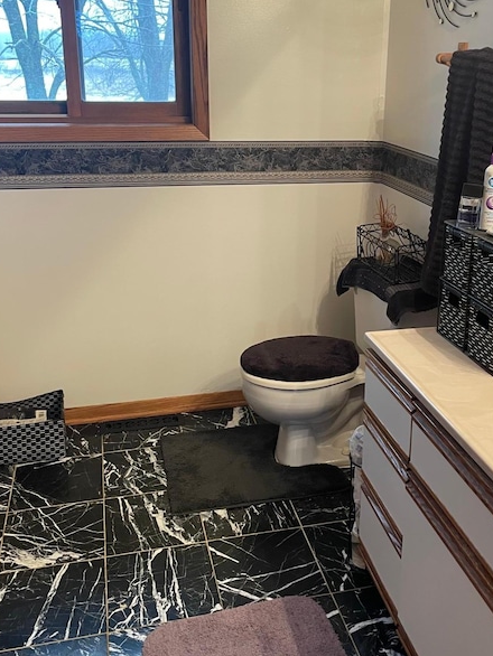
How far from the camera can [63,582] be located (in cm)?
212

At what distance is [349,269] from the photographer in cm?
257

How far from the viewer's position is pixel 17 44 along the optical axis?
2.56m

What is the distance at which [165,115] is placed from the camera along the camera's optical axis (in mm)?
2704

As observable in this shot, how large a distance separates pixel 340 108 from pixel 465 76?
0.92 meters

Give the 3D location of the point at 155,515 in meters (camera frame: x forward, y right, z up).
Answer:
(2.39, -0.29, -0.61)

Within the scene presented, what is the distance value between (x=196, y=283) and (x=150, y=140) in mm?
597

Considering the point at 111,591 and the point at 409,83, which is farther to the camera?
the point at 409,83

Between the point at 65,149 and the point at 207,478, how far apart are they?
4.25ft

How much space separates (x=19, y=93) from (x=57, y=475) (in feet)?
4.60

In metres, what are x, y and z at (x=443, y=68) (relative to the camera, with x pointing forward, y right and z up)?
(2.23, 0.64, 0.85)

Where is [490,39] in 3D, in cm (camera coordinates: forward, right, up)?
(192, 69, 82)

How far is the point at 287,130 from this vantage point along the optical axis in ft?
8.92

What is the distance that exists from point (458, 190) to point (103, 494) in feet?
5.08

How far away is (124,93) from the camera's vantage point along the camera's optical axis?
267 cm

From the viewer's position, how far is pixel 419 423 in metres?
1.54

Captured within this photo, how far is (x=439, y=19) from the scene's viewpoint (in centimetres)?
222

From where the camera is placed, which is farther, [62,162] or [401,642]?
[62,162]

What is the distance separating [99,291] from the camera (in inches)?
111

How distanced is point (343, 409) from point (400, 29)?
1.42 metres

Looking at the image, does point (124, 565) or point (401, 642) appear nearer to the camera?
point (401, 642)

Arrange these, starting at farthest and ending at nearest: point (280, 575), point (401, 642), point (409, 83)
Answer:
point (409, 83) > point (280, 575) > point (401, 642)

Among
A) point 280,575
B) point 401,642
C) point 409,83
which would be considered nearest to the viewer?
point 401,642
